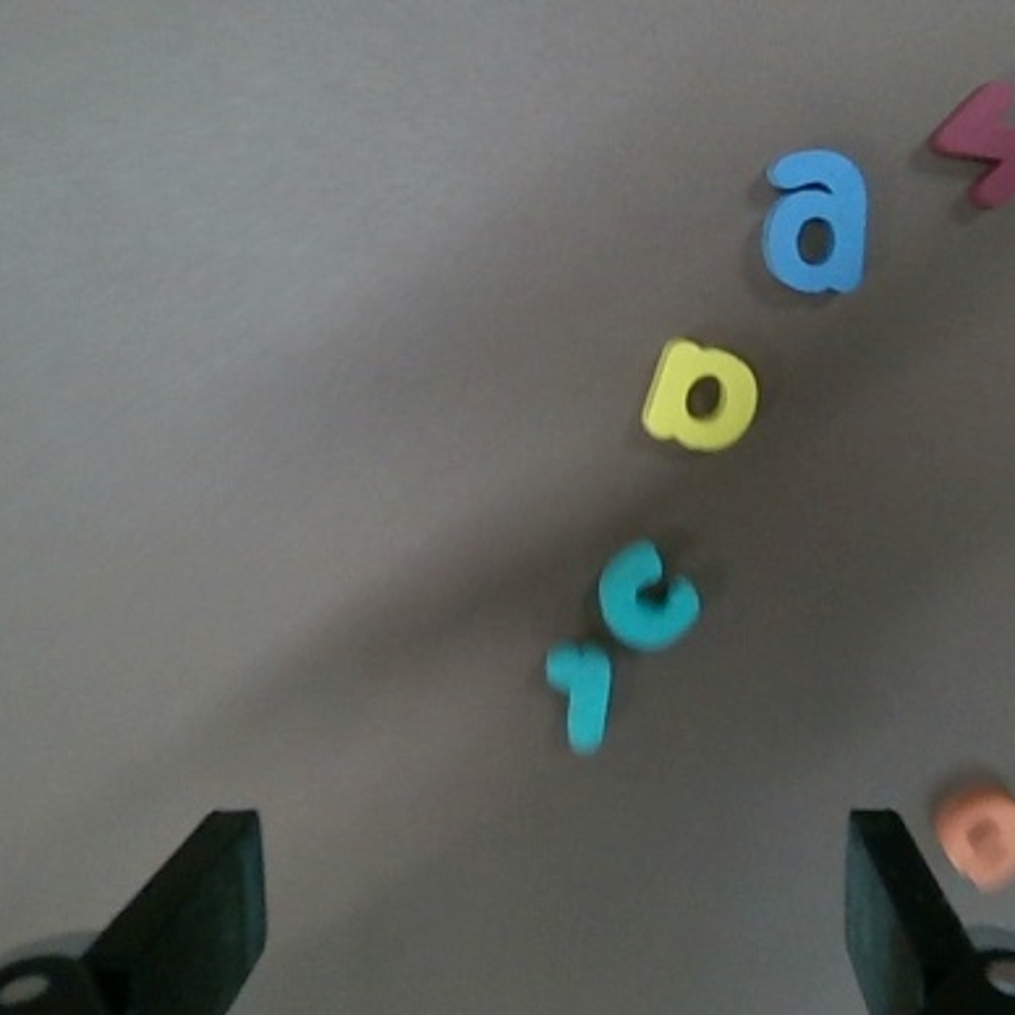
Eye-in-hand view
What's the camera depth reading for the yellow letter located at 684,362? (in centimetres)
24.8
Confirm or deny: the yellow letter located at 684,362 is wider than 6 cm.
No
